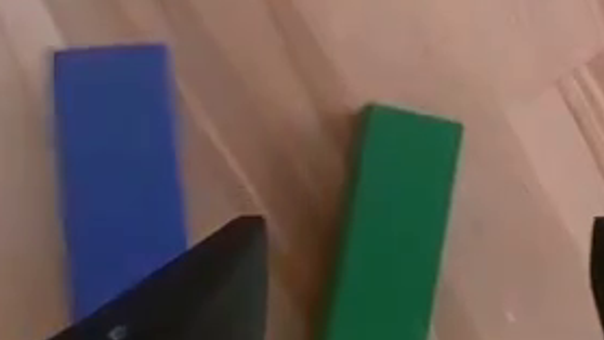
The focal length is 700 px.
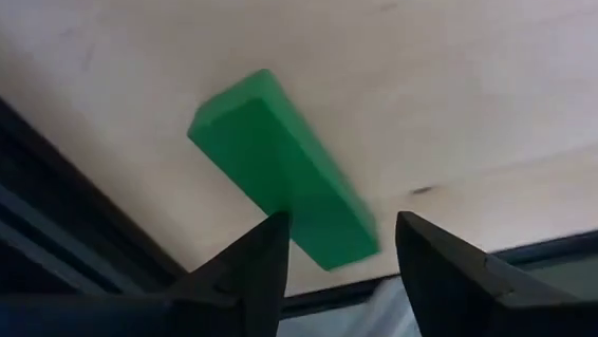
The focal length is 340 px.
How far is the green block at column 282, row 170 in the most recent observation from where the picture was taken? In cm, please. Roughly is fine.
11
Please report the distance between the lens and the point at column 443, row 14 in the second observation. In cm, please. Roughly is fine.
9
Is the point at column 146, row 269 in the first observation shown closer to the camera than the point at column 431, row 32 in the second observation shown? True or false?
False
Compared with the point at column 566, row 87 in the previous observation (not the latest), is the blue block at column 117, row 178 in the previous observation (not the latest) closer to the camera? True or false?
True
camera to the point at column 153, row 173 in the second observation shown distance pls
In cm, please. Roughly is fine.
13
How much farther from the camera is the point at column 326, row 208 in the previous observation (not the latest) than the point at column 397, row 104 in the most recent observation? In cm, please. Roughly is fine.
7
